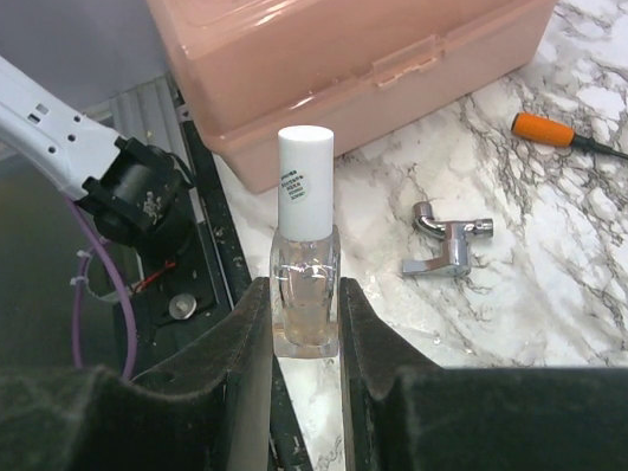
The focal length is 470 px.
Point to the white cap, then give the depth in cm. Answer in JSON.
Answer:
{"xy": [305, 178], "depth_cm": 12.5}

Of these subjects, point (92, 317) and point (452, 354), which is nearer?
point (452, 354)

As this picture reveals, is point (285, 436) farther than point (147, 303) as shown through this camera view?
No

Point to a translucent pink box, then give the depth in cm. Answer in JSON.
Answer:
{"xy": [350, 24], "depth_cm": 41.4}

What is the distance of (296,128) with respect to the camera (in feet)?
0.419

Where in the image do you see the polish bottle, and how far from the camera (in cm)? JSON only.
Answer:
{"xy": [305, 251], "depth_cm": 13.3}

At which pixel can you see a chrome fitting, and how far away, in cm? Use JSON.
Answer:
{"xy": [451, 243], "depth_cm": 45.0}

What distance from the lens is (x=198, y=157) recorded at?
61.0 cm

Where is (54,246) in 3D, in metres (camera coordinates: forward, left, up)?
(0.574, 0.316, -0.014)

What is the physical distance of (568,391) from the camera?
33mm

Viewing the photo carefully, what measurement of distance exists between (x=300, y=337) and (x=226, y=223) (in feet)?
1.399

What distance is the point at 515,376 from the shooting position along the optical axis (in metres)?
0.034

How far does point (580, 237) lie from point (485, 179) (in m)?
0.113

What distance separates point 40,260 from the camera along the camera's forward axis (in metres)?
0.568

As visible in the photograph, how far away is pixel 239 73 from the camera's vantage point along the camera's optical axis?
0.410 meters

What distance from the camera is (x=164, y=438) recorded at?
0.049m

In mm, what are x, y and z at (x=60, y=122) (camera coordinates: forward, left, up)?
(390, 211, 94)

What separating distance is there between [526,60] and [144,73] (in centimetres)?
52.9

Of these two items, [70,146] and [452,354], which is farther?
[452,354]

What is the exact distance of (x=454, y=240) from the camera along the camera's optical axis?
1.477ft

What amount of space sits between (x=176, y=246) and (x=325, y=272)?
41.4 centimetres
